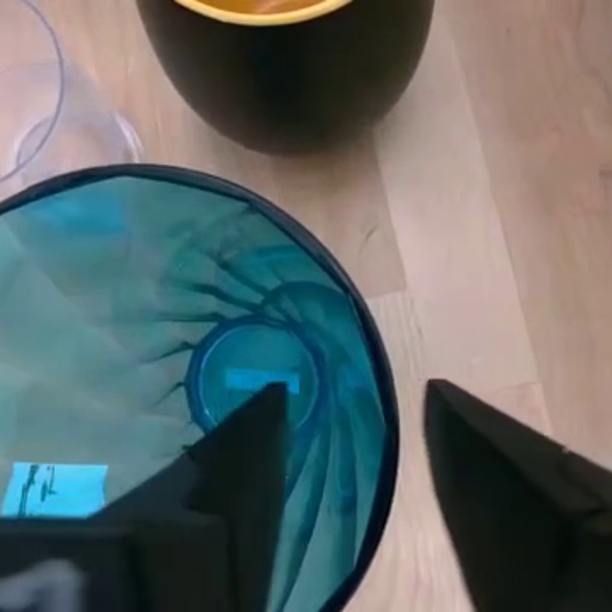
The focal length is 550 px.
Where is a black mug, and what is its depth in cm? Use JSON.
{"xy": [293, 75], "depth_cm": 16.5}
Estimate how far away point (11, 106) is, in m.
0.263
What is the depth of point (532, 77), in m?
0.243
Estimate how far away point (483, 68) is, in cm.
24.5
